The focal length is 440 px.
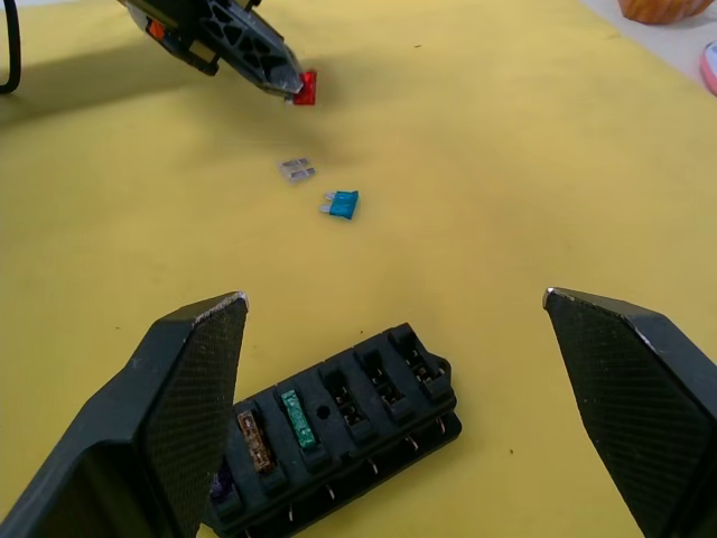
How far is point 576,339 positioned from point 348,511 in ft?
0.362

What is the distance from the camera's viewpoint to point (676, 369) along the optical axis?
64 mm

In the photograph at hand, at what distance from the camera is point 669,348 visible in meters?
0.068

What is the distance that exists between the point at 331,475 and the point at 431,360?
55mm

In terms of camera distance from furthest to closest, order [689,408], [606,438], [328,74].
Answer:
[328,74]
[606,438]
[689,408]

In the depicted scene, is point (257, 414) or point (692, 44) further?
point (692, 44)

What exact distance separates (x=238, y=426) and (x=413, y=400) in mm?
63

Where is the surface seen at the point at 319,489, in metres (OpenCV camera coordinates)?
(-0.014, 0.078, 0.152)

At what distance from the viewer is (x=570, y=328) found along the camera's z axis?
3.71 inches

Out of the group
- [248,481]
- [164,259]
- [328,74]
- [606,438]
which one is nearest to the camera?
[606,438]

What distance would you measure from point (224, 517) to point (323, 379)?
5.4cm

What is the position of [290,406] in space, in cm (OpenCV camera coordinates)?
(-2.4, 5.0, 15.4)

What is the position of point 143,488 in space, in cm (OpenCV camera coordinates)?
(-2.9, 3.0, 5.9)

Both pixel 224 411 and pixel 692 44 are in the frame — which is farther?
pixel 692 44

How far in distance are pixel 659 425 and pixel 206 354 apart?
2.91 inches

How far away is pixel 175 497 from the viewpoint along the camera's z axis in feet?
0.213

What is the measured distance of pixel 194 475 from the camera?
0.071m

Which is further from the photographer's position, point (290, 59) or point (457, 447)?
point (290, 59)

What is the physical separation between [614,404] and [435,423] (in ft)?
0.322

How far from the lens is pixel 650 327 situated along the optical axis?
7.2 centimetres

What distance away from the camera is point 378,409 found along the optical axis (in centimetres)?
15.7

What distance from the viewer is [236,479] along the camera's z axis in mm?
143

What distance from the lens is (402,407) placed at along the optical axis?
0.153 m
